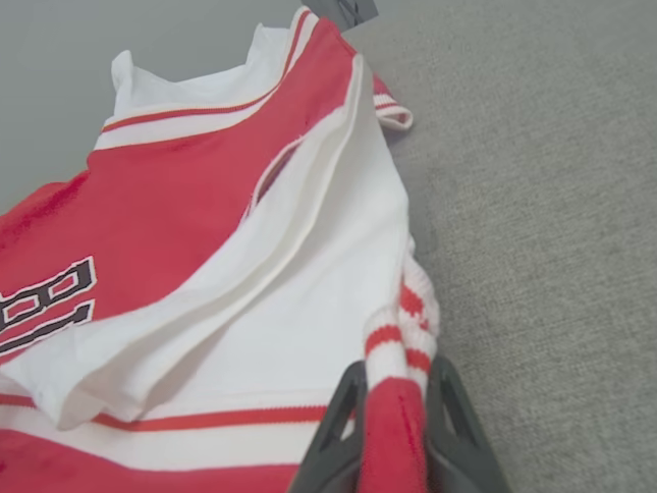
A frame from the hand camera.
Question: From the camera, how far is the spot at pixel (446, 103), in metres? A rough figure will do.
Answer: Close to 0.19 metres.

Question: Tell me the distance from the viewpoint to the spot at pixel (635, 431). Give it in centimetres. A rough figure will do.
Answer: Maybe 9 centimetres.

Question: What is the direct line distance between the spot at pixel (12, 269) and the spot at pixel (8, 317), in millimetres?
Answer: It comes to 37 millimetres.

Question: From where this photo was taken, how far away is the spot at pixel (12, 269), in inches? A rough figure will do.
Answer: 10 inches or so.

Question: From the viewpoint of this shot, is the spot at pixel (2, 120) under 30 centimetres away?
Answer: No.

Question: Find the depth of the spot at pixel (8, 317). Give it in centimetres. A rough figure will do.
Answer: Maybe 24 centimetres.

